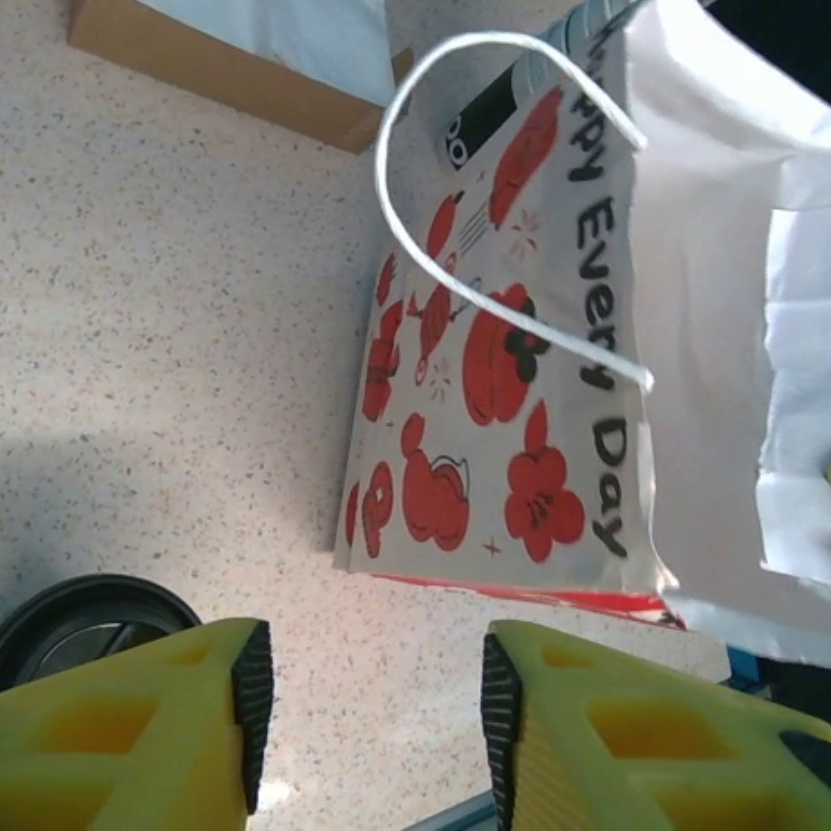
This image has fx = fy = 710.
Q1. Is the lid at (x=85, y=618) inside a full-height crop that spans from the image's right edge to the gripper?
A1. No

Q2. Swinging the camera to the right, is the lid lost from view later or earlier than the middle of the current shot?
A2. Earlier

